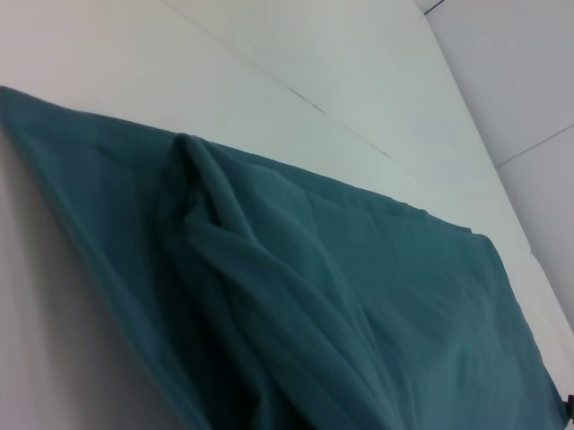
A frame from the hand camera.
Depth estimate for the spot at <318, 152>, please. Measure in centimeters. Number only.
43.8
I need to know if the spot at <210, 140> is closer than 17cm to the camera. Write 1 for yes and 0 for no.
0
Estimate how far from the lens the spot at <209, 253> is. Measure in centimeters. Number only.
23.7
camera to the spot at <255, 340> distance pls
Measure in centimeters. Number only.
23.6
